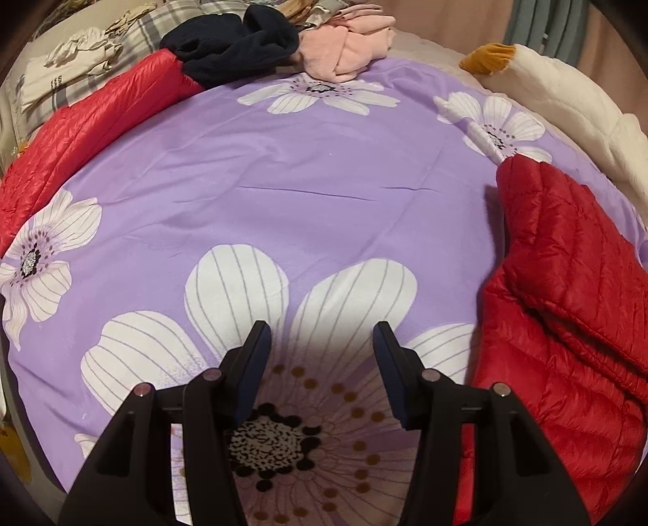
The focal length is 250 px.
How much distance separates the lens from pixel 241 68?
0.972ft

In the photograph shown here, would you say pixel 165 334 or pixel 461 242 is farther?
pixel 461 242

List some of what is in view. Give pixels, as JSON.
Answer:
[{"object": "jacket", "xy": [567, 291]}]

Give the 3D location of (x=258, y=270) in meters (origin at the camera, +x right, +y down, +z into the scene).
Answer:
(-0.040, 0.003, 0.145)

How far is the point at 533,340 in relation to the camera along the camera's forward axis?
104 millimetres

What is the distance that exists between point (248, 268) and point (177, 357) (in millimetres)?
68

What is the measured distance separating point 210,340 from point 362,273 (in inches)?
3.78

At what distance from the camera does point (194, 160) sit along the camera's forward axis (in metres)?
0.207

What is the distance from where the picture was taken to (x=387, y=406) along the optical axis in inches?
4.22

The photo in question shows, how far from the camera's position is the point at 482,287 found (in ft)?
0.490

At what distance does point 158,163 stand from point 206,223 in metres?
0.130

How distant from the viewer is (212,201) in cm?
17.5

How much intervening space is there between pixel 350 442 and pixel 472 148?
34.5cm

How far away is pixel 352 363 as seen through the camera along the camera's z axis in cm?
12.0

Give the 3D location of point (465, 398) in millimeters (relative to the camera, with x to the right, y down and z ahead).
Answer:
(48, 45, 66)

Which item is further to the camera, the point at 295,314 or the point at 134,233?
the point at 134,233

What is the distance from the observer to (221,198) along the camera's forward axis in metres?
0.177

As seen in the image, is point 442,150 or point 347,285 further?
point 442,150
